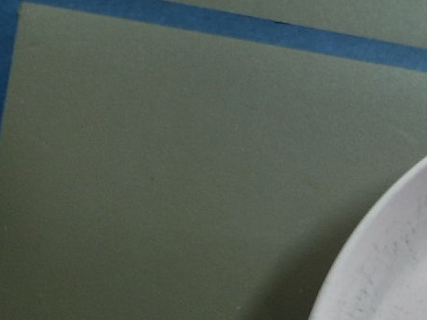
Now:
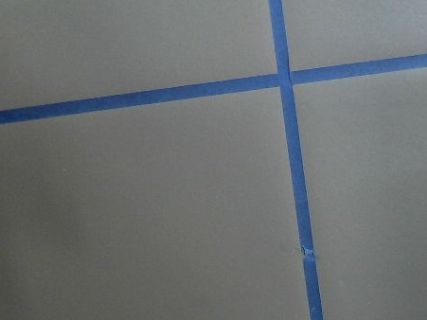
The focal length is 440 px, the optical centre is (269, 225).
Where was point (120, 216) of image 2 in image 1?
out of view
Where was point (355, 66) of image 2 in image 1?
[163, 10]
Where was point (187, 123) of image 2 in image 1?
out of view
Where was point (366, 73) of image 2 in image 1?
[181, 28]
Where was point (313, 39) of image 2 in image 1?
out of view
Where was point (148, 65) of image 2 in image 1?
out of view
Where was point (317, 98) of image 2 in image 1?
[70, 46]
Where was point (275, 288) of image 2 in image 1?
out of view
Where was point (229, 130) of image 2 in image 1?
out of view
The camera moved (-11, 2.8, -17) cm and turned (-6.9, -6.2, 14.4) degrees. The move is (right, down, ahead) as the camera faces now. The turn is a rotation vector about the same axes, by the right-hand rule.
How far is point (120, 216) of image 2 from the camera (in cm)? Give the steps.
In image 1: out of view, so can't triangulate
Depth: about 33.7 cm
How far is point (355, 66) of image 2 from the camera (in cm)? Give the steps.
In image 1: (163, 10)
Lens distortion: small
Without the rotation = (163, 10) rotated by (6.9, 6.2, -14.4) degrees = (148, -23)
Shift in x = 148 - 355 = -207 px
Pixels from centre = 148 - 269 = -121 px
Depth = (focal length * move right - pixels from centre * move ahead) / shift = (440 * (-11) - (-121) * (-17)) / (-207) = (-4840 - 2057) / (-207) = -6897 / (-207) = 33.3 cm
